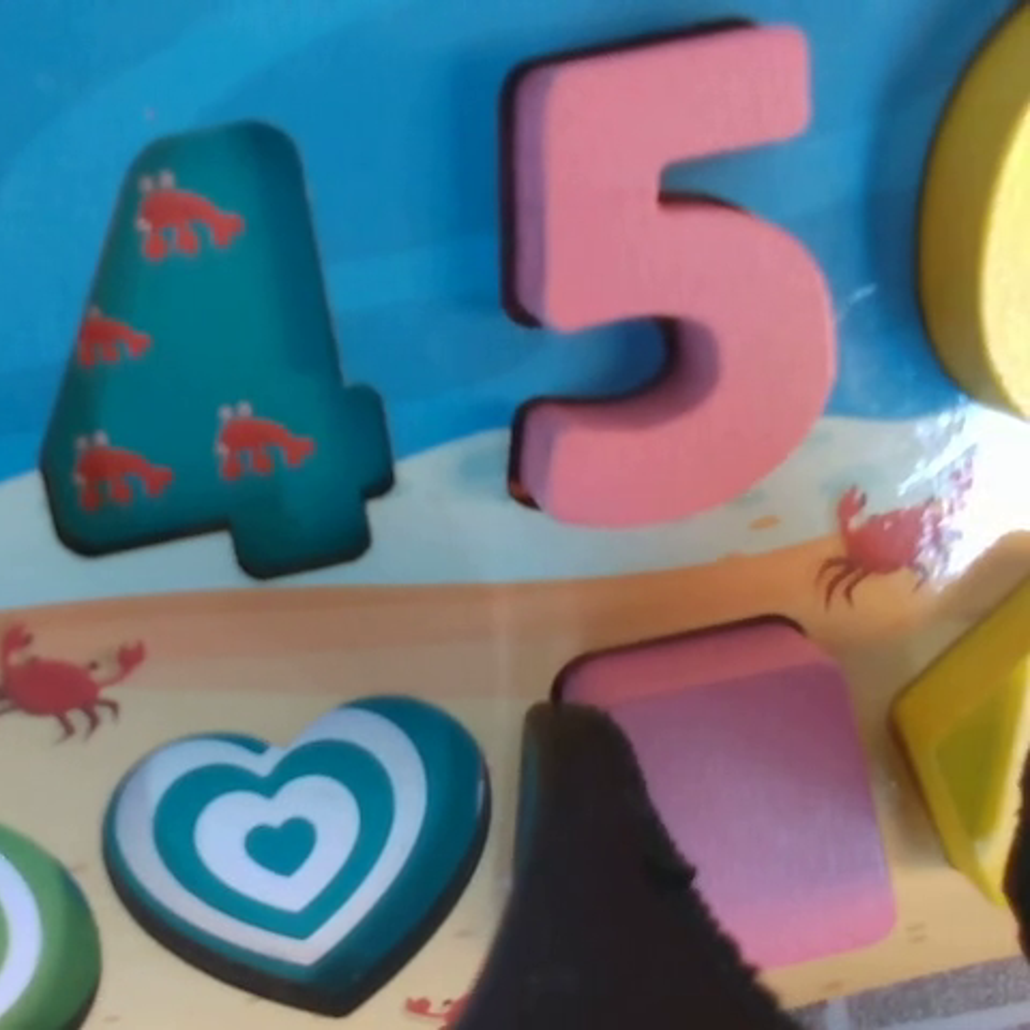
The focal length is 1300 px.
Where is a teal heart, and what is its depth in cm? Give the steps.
Pixel: (297, 867)
Edge pixels: (126, 906), (485, 829)
Apparent span = √((485 - 126)² + (906 - 829)²) = 367 px
Actual span ≈ 3.6 cm
Depth = focal length × actual span / apparent span = 1300 × 3.6 / 367 = 12.8 cm
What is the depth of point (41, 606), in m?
0.115
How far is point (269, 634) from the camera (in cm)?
11.9
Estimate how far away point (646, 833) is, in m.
0.088
